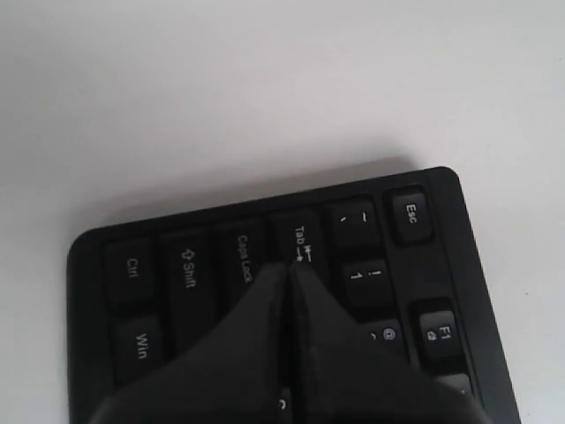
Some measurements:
**Question:** How far is the Tab key at (301, 238) located from the surface at (453, 380)? No need to be exact.
**Answer:** 65 mm

**Question:** what is distance of the surface at (453, 380) to the camera
No need to be exact.
**Answer:** 138 mm

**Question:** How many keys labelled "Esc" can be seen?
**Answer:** There is one key labelled "Esc".

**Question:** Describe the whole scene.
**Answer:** Part of a black keyboard with pale lettering lies on a plain white surface, turned so that its labels read sideways. A dark, blurry shape at the bottom of the view, likely the gripper, covers some of the keys. The rest of the surface in view is empty.

**Question:** Distance of the Tab key at (301, 238) from the lens? No need to be exact.
**Answer:** 148 mm

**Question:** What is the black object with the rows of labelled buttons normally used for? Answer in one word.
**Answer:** Typing

**Question:** Farther one, the surface at (561, 246) or the surface at (288, 390)?
**Answer:** the surface at (561, 246)

